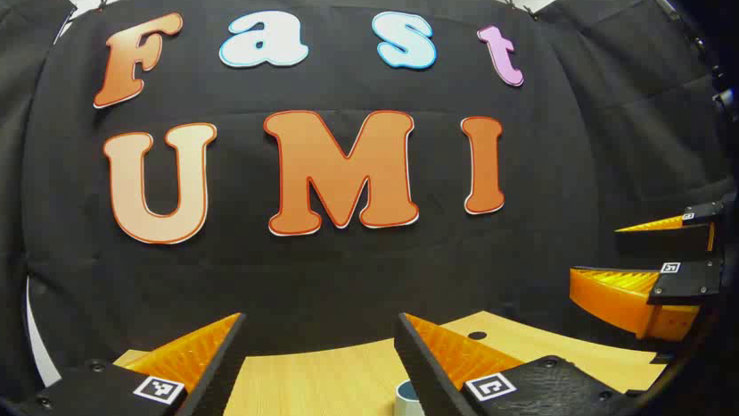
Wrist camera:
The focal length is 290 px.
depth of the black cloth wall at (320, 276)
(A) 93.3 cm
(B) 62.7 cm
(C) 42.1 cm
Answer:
(B) 62.7 cm
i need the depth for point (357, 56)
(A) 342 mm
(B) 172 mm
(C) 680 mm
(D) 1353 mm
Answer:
(C) 680 mm
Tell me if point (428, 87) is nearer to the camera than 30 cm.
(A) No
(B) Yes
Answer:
(A) No
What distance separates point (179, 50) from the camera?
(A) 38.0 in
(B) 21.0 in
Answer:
(B) 21.0 in
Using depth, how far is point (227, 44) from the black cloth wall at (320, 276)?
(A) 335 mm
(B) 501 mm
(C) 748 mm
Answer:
(C) 748 mm
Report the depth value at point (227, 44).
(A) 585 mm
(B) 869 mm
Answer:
(A) 585 mm
